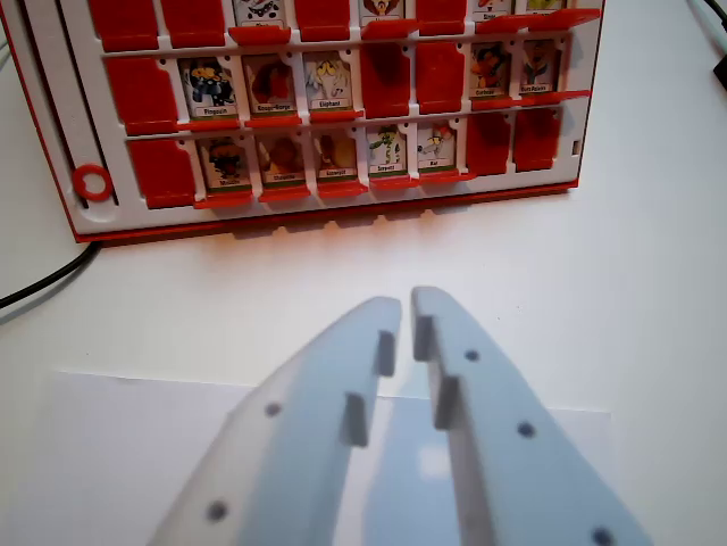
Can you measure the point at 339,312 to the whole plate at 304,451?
No whole plate visible.

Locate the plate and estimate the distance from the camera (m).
No plate in this image.

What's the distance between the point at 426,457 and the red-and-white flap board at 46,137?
0.253 m.

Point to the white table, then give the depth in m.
637,296, 0.239 m

